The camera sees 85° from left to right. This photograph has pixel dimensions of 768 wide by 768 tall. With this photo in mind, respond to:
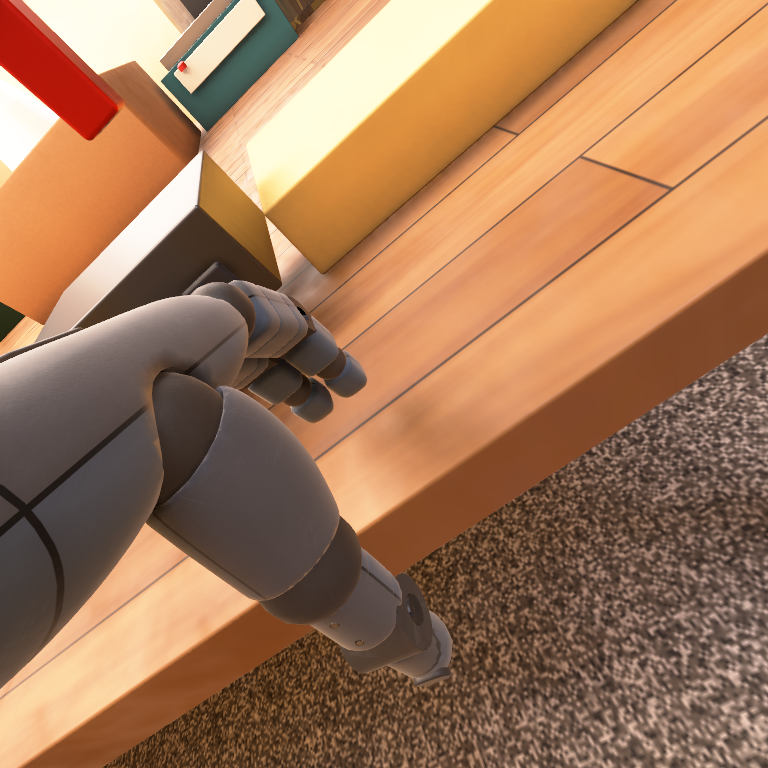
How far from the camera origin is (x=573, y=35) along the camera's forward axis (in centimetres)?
26.2

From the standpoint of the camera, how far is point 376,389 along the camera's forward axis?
213 millimetres

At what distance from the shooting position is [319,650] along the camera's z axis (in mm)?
986

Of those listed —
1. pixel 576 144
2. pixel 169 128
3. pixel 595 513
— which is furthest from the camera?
pixel 169 128

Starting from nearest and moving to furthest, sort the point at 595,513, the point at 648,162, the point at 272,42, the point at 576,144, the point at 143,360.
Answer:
the point at 143,360 → the point at 648,162 → the point at 576,144 → the point at 595,513 → the point at 272,42

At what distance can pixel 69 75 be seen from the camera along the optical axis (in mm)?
144

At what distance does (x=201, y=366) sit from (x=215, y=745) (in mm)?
1330

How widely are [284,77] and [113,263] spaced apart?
0.892 m

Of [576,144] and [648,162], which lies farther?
[576,144]

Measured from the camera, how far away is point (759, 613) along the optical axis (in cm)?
61.4

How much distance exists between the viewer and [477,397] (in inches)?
6.86

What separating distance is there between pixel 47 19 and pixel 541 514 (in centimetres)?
270.0

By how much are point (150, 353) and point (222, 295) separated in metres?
0.043

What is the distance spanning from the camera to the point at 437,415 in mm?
181

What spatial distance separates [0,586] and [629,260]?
0.197m

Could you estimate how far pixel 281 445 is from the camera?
0.076 m

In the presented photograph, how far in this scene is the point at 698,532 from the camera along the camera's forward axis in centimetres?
70.2

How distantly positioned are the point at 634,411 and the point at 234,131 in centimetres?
103.7

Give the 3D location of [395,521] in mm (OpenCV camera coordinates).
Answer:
(5, 57, 175)

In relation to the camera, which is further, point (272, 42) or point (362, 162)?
point (272, 42)

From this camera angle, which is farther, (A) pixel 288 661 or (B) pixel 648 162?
(A) pixel 288 661

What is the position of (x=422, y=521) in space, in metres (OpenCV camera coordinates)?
(0.017, 0.059, 0.182)

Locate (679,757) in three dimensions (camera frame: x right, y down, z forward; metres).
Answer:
(0.412, 0.520, 0.586)
